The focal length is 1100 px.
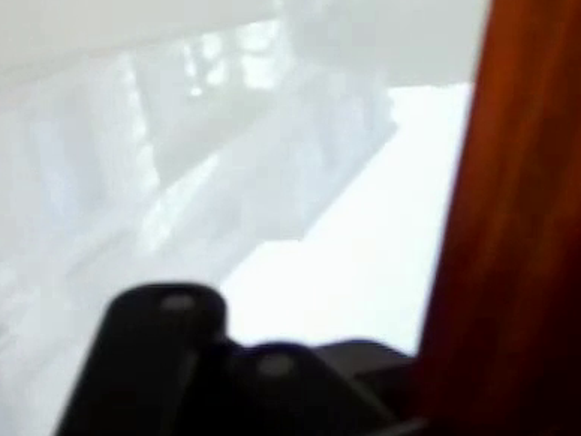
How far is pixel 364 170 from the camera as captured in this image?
119.8 centimetres

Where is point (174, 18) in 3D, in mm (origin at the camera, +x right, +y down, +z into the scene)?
(-110, -193, 1070)

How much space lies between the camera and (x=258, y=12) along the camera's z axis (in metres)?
1.094

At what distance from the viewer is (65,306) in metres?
1.140

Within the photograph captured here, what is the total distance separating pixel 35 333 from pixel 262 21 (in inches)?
15.20

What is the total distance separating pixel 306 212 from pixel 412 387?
108.1cm

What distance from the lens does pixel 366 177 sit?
1.203 m

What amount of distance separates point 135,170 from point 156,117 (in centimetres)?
5.7

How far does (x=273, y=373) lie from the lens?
118 millimetres

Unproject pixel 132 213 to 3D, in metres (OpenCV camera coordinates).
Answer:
(-0.156, -0.006, 1.128)

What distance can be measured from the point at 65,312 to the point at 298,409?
1.060 m

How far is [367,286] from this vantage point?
4.117 ft

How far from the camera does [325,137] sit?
116.8cm

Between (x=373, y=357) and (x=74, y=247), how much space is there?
1.024m

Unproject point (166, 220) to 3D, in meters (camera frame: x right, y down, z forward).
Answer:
(-0.124, 0.002, 1.146)

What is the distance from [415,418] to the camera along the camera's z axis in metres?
0.110

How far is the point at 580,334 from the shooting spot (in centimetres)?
9.7

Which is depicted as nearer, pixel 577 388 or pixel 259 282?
pixel 577 388

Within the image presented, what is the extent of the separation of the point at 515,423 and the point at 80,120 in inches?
39.50
